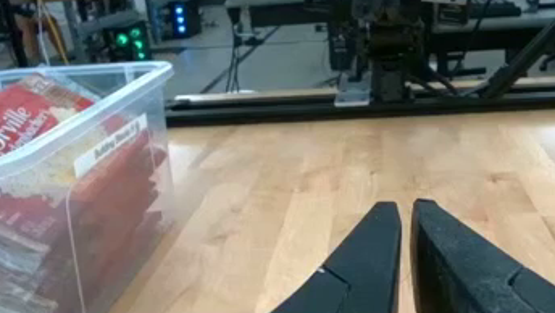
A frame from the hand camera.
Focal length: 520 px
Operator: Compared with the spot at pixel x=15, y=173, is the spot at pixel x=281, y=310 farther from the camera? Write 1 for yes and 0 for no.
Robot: 0
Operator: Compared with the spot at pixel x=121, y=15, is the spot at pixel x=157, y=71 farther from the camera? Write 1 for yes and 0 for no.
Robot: 0
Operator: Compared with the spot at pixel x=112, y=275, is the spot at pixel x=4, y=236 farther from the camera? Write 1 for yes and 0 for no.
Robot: 0
